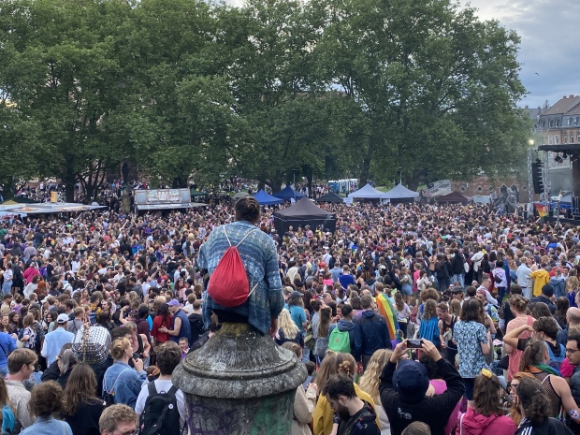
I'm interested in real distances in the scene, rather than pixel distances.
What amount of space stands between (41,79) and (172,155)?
9080 mm

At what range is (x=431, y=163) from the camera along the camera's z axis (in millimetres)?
40636

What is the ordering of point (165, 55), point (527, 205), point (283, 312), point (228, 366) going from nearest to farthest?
1. point (228, 366)
2. point (283, 312)
3. point (527, 205)
4. point (165, 55)

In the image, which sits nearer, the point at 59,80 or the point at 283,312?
the point at 283,312

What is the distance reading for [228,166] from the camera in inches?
1596

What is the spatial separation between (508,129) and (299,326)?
3562 centimetres

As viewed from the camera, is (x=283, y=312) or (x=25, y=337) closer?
(x=283, y=312)

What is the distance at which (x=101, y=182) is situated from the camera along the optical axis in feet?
153

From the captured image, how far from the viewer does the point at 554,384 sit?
4390mm

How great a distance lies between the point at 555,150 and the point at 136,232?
17740 millimetres

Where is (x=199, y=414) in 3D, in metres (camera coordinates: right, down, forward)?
(-0.49, 1.08, 3.63)

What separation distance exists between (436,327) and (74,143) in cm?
3605

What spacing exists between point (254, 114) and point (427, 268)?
26840 mm

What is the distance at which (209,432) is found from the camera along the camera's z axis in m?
3.60

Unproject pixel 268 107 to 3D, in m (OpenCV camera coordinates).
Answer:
(-1.38, -7.27, 41.37)

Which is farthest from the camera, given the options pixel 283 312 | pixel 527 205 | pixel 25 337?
pixel 527 205

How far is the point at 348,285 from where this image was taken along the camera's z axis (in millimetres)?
11919

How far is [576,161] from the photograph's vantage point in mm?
29384

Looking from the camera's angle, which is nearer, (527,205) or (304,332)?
(304,332)

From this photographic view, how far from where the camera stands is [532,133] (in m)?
45.0

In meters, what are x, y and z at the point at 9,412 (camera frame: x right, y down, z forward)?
(-2.02, 1.39, 4.82)

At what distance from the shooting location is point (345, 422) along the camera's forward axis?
4191 mm

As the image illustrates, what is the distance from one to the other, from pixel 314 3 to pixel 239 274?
4007cm
